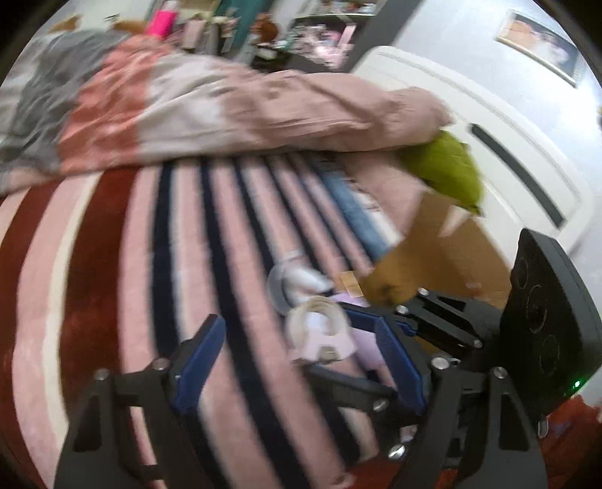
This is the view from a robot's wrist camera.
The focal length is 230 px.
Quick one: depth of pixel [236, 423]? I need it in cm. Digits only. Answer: 15.7
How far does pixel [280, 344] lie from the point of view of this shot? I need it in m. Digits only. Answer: 0.232
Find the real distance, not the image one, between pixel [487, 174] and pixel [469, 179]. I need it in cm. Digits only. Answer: 16.8
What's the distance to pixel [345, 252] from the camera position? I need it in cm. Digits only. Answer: 38.3
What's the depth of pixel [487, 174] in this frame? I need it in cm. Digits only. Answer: 60.6
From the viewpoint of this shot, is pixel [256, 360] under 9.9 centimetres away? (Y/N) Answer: N.
